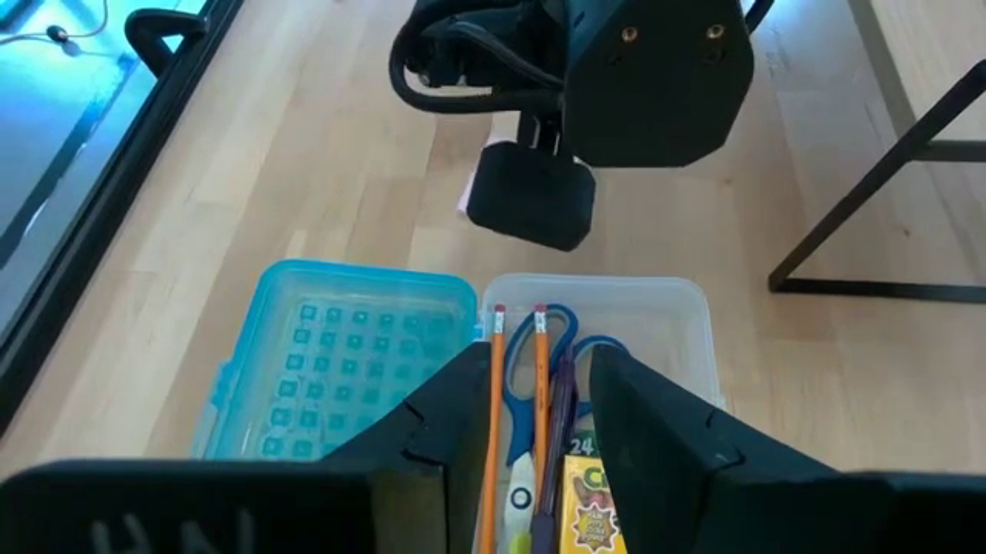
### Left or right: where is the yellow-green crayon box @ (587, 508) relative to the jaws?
right

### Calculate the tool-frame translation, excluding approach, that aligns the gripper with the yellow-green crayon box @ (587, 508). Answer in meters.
right 0.034 meters; down 0.131 meters

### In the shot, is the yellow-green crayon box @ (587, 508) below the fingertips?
yes

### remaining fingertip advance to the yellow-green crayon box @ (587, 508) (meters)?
0.094 meters

